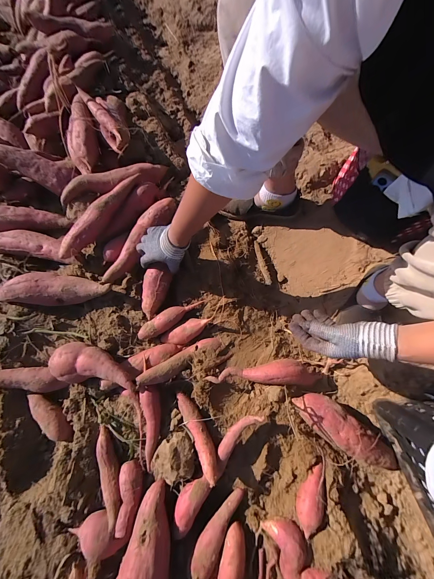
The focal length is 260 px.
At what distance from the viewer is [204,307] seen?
24.22 inches

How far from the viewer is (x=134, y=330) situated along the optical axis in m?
0.613

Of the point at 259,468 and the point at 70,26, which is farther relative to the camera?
the point at 70,26

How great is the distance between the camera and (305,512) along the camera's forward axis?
19.01 inches

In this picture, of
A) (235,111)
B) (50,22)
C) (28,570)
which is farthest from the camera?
(50,22)

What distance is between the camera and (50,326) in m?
0.613

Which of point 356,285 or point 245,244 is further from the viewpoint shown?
point 245,244

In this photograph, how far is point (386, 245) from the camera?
601 millimetres

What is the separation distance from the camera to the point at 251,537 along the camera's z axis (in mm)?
505

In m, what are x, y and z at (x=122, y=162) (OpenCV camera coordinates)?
(-0.255, -0.342, 0.687)

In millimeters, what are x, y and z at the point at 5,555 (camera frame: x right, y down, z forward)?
(-416, 525, 503)

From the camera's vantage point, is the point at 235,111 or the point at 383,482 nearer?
the point at 235,111

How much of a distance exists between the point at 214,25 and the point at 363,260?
0.912 metres

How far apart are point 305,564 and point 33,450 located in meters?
0.602

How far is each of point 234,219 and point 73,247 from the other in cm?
40.7

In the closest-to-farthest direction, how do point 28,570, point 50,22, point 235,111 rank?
point 235,111 → point 28,570 → point 50,22

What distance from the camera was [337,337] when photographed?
373 millimetres

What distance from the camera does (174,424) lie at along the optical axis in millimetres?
531

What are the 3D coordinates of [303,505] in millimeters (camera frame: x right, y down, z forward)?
(166, 415, 491)

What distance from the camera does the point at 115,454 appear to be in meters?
0.542

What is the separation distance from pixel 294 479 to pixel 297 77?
64.8 cm

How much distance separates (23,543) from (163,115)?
42.90 inches

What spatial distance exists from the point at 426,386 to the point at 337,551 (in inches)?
13.95
